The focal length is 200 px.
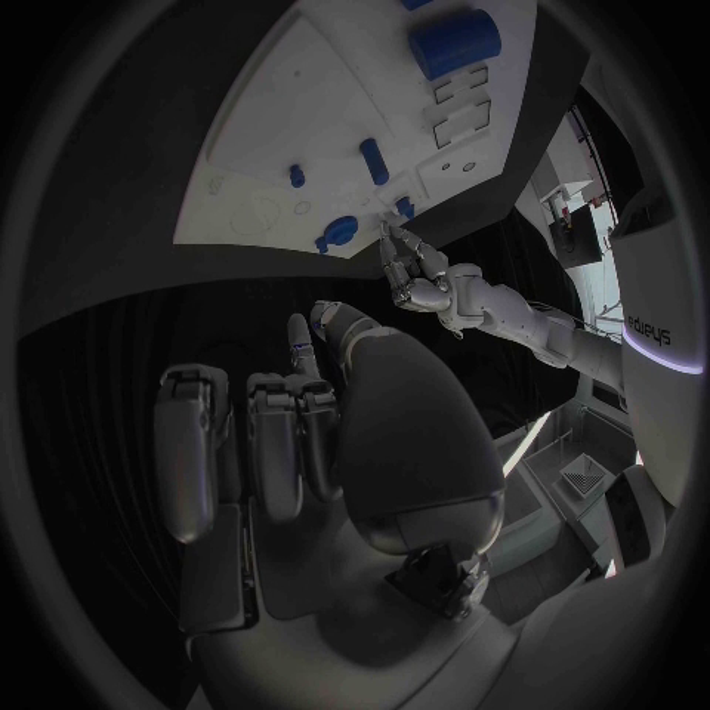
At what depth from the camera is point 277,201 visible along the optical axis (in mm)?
194

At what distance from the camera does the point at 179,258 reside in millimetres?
185

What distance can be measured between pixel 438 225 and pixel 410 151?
0.346 m

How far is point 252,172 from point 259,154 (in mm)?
18

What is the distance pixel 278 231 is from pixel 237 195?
0.097 m

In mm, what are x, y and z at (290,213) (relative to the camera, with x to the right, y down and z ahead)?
(-76, -145, 226)

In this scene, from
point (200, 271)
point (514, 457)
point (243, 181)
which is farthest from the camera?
point (514, 457)

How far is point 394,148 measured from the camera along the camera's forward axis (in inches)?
6.87

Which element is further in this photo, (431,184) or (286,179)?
(431,184)

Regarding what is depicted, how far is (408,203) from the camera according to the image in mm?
279

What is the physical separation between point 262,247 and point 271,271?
0.317ft

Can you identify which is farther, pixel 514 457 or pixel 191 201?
pixel 514 457

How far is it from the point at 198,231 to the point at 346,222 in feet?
0.693

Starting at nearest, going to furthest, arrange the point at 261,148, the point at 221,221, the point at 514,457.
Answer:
1. the point at 261,148
2. the point at 221,221
3. the point at 514,457

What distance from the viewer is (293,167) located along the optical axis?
5.67 inches

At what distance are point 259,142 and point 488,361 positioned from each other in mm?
1250

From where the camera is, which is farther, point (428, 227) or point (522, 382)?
point (522, 382)

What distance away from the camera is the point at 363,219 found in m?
0.316

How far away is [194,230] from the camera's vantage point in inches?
6.30

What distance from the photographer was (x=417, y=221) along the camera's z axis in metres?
0.401

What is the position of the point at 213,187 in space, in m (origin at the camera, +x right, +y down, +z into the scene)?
(-0.123, -0.121, 0.130)

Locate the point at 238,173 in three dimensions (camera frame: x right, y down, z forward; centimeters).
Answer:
(-9.0, -11.8, 12.2)

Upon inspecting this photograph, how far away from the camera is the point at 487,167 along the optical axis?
0.780 ft
